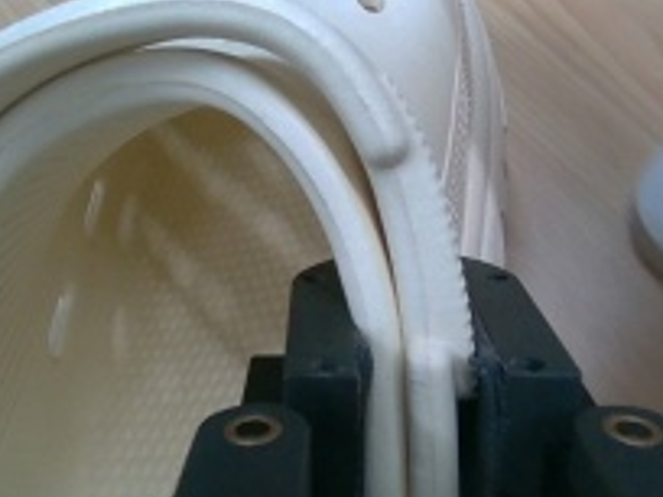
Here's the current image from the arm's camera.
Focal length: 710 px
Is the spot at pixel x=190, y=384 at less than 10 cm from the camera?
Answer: No
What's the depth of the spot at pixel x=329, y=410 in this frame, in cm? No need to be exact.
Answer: 8 cm
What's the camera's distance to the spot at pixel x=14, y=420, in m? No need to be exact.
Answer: 0.13 m
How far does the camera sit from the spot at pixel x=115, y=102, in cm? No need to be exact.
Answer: 9 cm
